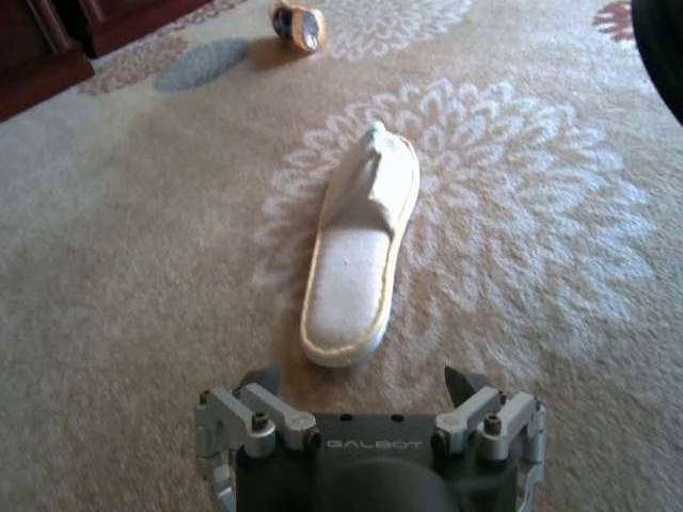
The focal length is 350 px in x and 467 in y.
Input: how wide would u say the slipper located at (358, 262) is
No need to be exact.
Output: I'd say 90mm.
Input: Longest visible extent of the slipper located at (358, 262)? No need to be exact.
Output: Looks like 240mm.
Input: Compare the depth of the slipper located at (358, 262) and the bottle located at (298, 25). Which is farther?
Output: Probably the bottle.
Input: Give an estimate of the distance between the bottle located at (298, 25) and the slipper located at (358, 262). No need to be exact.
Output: Roughly 552mm.
